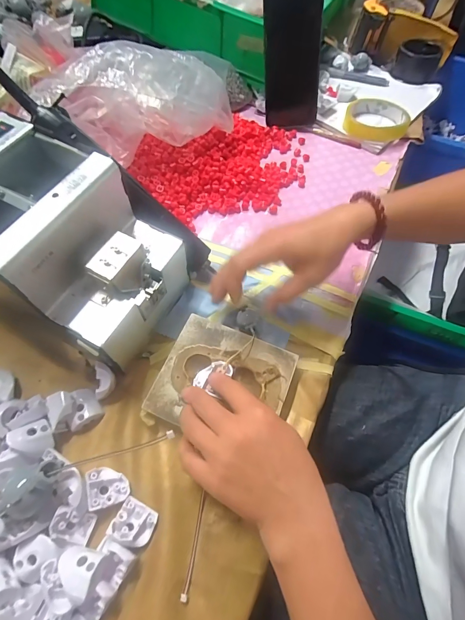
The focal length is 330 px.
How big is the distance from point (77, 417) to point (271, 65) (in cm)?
64.4

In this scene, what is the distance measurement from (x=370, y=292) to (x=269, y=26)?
1.569 feet

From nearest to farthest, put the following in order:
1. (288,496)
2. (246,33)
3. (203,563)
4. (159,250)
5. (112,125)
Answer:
(288,496) < (203,563) < (159,250) < (112,125) < (246,33)

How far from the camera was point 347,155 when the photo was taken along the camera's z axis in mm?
490

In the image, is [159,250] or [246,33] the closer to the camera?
[159,250]

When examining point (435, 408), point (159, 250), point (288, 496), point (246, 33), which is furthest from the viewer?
point (246, 33)

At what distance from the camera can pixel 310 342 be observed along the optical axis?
1.135ft

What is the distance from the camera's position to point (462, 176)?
307 mm

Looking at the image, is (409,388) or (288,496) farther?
(409,388)

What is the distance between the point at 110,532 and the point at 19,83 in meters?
0.523

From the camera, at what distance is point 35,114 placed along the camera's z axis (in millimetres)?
304

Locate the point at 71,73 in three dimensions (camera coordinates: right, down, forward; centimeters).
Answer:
(-17.1, -25.2, 34.9)

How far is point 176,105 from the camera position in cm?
40.7

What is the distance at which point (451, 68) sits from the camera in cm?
95.7

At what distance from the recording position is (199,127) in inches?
17.43

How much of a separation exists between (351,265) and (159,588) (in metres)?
0.363

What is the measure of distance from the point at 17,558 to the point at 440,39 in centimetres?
91.0

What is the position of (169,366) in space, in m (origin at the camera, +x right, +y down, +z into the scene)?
(-0.059, 0.053, 0.308)

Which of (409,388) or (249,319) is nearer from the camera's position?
(249,319)

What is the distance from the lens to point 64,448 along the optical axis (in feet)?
0.972

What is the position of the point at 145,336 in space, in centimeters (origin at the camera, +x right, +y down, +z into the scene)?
(-8.8, 2.7, 33.4)

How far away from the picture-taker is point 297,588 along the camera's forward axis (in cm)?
19.7

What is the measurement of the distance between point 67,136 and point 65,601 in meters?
0.374
